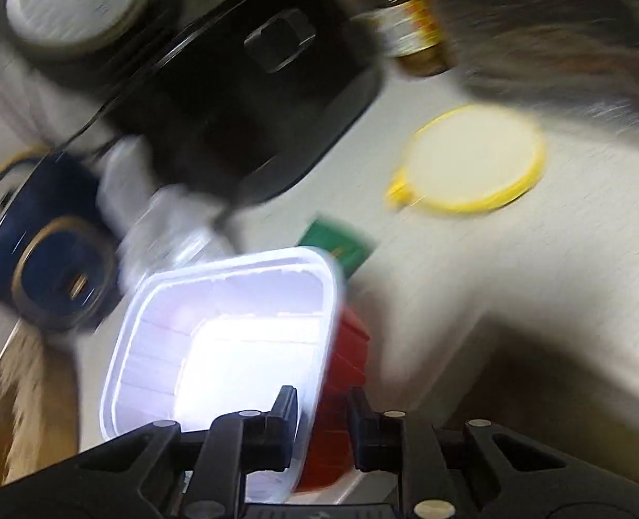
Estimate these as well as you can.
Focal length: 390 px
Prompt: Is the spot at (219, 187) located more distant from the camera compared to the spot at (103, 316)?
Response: No

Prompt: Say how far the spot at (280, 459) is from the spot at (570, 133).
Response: 283 millimetres

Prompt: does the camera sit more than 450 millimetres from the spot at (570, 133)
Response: No

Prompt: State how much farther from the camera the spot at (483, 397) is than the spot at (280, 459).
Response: 84 millimetres

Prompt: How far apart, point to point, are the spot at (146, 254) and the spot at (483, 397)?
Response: 280 millimetres

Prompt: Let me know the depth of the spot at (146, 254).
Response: 313 millimetres

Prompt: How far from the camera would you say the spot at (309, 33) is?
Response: 307 millimetres

